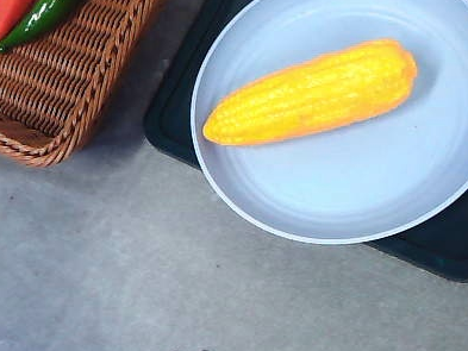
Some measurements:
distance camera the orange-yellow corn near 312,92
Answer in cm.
33.5 cm
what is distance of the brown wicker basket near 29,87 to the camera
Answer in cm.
45.0 cm
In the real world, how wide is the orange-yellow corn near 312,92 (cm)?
4.4 cm
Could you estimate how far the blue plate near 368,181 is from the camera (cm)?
35.3 cm
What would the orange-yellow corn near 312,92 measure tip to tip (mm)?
137 mm
